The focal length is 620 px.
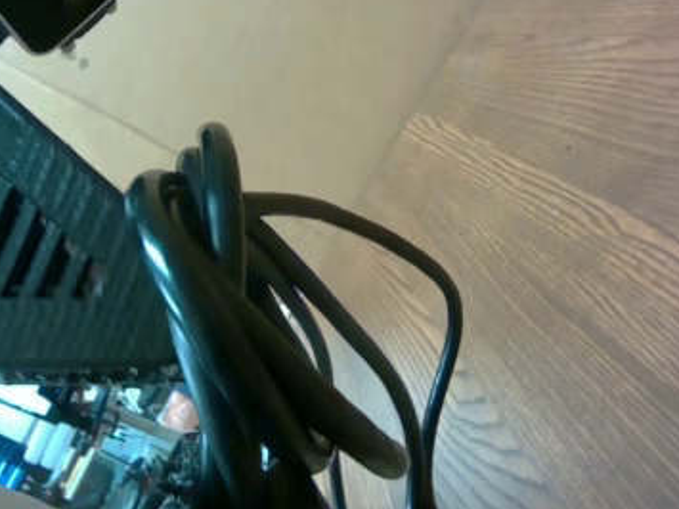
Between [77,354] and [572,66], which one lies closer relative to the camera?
[77,354]

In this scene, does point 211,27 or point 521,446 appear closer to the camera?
point 521,446

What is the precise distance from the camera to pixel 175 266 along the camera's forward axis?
78mm

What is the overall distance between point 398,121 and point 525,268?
0.463 metres

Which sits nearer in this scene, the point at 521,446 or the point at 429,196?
the point at 521,446

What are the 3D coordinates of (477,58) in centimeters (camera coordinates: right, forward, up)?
(16.7, 79.4, 24.4)

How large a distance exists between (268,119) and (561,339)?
572 millimetres

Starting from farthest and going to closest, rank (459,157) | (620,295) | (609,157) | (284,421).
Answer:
(459,157) → (609,157) → (620,295) → (284,421)

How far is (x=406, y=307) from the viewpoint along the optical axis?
653 mm

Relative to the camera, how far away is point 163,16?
0.815 meters

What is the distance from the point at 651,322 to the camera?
0.381m

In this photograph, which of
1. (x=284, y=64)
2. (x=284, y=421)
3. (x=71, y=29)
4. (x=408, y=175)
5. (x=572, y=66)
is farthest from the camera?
(x=284, y=64)

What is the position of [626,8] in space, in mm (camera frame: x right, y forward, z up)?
(238, 552, 207)

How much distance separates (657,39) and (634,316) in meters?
0.234

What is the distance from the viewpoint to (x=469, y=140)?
0.701 m

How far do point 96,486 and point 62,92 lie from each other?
7.047 ft

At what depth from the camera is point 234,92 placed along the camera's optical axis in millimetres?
866

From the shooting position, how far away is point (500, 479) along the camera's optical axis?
427 millimetres

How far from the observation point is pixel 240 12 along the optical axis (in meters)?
0.833

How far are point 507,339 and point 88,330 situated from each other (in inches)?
17.13

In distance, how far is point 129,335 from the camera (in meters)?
0.086

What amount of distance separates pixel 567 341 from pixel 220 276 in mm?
391

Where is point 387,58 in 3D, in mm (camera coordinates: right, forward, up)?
(65, 889, 278)
